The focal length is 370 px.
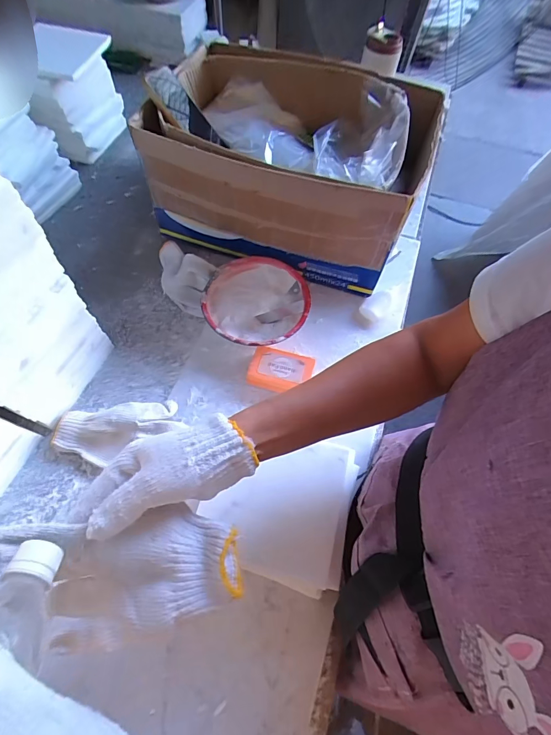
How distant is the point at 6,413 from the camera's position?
0.443 metres

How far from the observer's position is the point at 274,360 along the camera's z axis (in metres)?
0.546

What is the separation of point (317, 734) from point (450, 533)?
0.322m

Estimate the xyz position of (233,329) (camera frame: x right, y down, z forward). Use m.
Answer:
(-0.064, -0.058, 0.563)

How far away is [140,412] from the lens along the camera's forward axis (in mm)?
502

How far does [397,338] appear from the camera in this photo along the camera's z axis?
13.45 inches

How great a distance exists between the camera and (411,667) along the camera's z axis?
0.314 m

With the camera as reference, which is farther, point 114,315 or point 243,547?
point 114,315

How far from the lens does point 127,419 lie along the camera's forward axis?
0.494m

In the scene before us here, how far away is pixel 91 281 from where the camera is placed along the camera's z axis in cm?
64.6

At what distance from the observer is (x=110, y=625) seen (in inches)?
10.97

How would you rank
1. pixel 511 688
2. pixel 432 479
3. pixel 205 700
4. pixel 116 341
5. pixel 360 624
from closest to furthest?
pixel 511 688 < pixel 432 479 < pixel 360 624 < pixel 205 700 < pixel 116 341

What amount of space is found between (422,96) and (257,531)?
2.179ft

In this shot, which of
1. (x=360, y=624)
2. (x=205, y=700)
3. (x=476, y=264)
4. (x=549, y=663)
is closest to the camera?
(x=549, y=663)

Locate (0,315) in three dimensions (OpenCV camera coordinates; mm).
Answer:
(-287, -55, 384)

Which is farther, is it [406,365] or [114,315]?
[114,315]

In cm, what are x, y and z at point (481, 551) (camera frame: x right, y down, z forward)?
(11.5, 10.3, 20.4)

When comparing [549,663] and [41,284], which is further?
[41,284]

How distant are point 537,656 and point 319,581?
9.87 inches

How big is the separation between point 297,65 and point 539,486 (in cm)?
67.1

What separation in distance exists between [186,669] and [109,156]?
914 mm

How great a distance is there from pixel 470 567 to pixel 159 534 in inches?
8.41

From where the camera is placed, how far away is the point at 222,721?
1.278 ft
